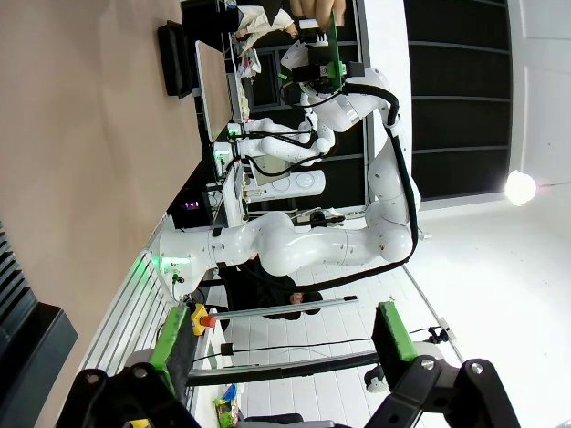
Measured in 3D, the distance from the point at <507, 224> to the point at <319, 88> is 5.20 metres.
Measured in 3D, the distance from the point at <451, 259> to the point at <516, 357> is 1.75 metres.
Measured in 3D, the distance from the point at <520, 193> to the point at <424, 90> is 2.58 metres.
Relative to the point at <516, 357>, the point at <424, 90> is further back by 2.19 metres.
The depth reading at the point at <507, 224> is 4.45 metres.
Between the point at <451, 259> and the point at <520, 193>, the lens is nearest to the point at <520, 193>.
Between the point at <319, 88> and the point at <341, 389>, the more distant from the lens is the point at <341, 389>.
